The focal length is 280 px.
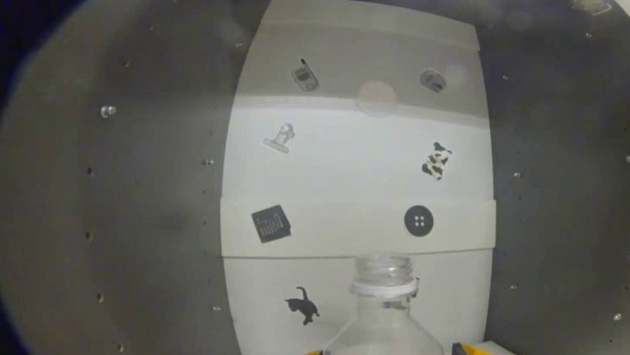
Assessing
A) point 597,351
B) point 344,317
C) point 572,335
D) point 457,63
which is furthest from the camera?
point 457,63

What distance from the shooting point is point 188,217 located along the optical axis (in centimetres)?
23.0

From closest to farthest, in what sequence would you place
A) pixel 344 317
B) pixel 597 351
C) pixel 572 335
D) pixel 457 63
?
pixel 597 351, pixel 572 335, pixel 344 317, pixel 457 63

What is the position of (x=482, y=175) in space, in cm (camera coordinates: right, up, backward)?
(23.3, 0.9, -33.4)

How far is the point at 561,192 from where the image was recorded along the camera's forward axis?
0.205 m

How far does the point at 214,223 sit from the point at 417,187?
0.253 metres

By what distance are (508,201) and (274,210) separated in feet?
1.007

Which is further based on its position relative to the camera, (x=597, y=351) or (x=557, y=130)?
(x=557, y=130)

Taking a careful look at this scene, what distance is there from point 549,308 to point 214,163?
16.90 inches

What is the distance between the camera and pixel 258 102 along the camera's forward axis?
0.351m

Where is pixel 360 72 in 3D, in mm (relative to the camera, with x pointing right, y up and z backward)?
(54, 169, -359)

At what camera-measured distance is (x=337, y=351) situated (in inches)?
4.22

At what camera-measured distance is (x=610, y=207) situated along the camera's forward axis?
13.5cm

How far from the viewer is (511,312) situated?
252 mm

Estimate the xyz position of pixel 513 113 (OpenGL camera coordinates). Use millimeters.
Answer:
(260, 113, -294)

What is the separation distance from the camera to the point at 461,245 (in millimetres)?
317

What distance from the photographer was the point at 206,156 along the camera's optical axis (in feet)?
0.904

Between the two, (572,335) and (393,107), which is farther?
(393,107)

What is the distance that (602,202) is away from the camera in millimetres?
146

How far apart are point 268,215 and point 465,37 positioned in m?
0.456

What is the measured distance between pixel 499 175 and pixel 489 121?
10.0cm

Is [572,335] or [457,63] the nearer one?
[572,335]

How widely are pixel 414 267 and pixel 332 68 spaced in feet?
1.072
